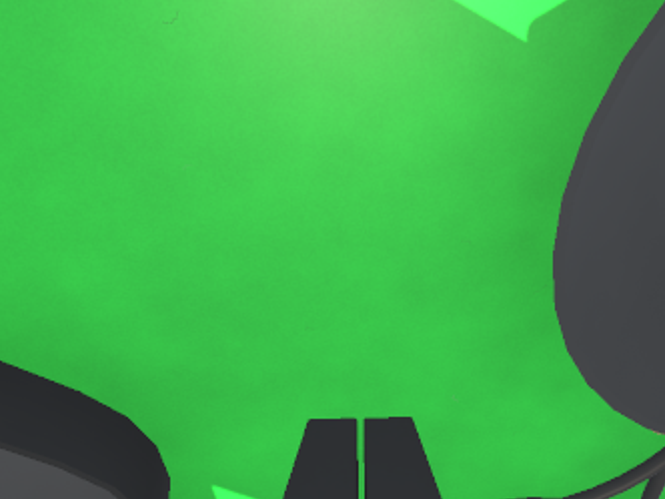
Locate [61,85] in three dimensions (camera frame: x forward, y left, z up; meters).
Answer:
(0.149, 0.058, 0.035)

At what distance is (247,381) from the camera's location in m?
0.202

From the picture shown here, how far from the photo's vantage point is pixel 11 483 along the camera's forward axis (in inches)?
8.23

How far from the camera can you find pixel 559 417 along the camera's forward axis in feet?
0.750

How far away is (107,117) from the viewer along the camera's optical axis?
154 mm

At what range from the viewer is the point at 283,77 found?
153 mm

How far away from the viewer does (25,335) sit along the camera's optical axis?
0.183 meters

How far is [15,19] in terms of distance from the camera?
0.140 m

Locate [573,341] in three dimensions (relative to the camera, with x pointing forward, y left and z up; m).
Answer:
(0.175, -0.063, -0.024)

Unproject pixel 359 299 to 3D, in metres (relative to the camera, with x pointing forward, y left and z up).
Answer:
(0.190, -0.008, -0.014)

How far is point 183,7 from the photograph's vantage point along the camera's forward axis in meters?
0.143

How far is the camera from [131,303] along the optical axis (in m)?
0.182
